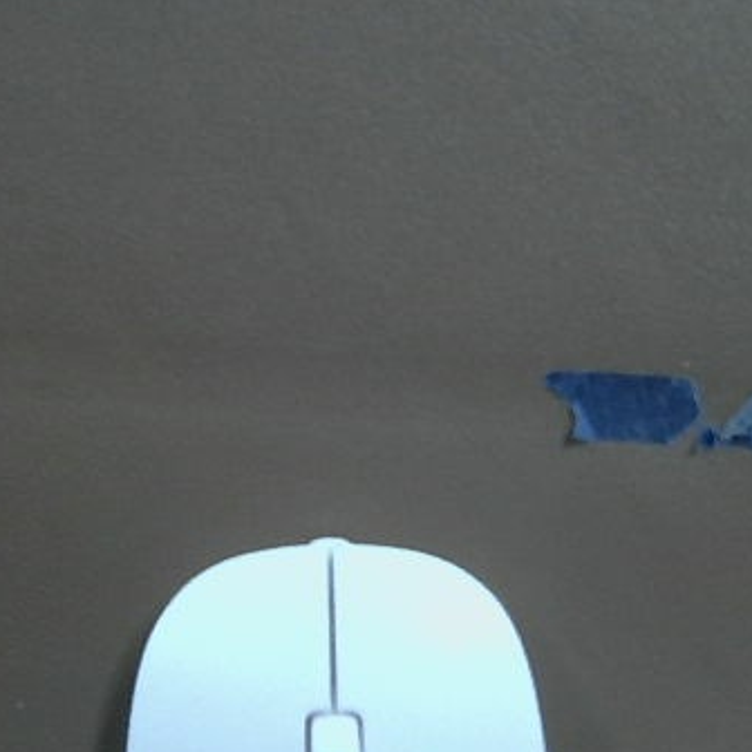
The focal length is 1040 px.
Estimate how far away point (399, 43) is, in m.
0.147
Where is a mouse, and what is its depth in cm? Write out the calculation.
Position in the image: (336, 726)
Endpoints: (130, 712), (538, 712)
Span in pixels = 538 - 130 = 408 px
Real span ~ 5.4 cm
Distance from the camera = focal length * real span / span in pixels = 1040 * 5.4 / 408 = 13.8 cm
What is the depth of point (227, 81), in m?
0.148
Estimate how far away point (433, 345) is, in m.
0.150
